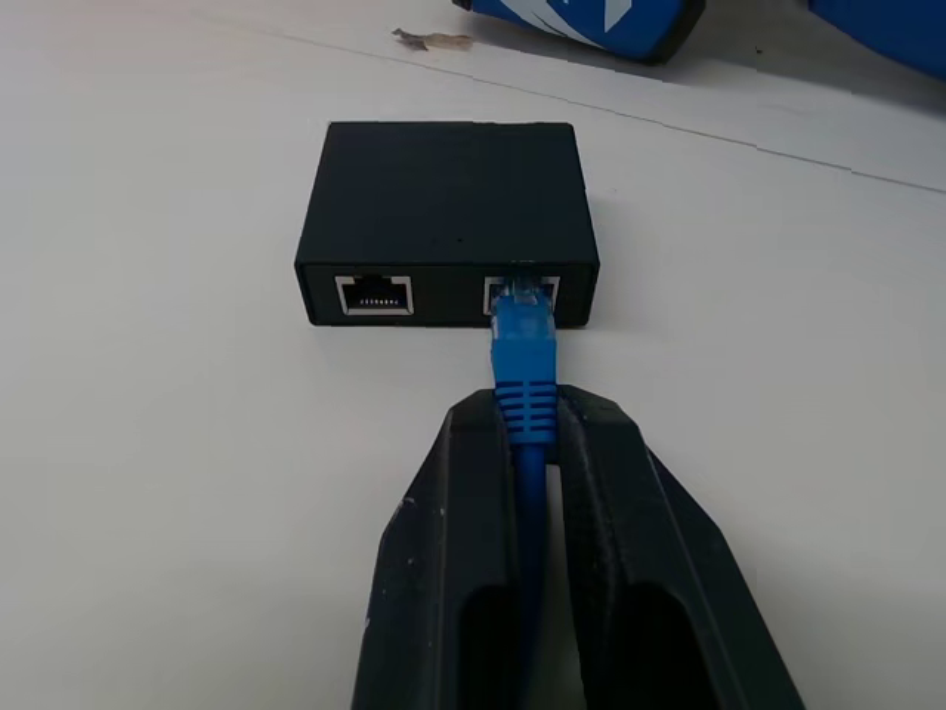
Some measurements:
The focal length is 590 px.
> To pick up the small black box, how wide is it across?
~5.4 centimeters
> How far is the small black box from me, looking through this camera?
~11.1 centimeters
